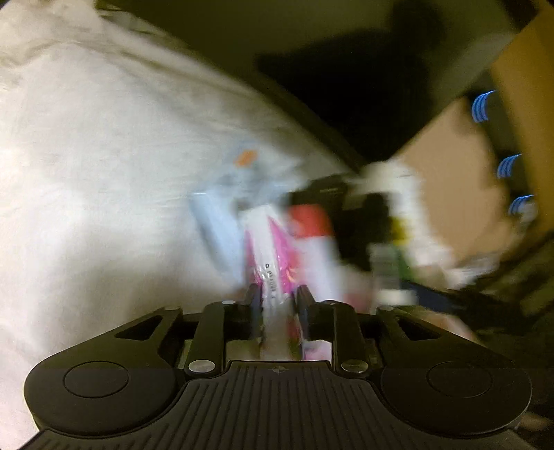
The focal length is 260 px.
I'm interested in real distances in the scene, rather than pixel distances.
direct distance point (219, 416)–point (416, 104): 298 mm
sensor-to-white cloth @ (104, 156) distance: 121 mm
can see the pale blue tissue packet: Yes
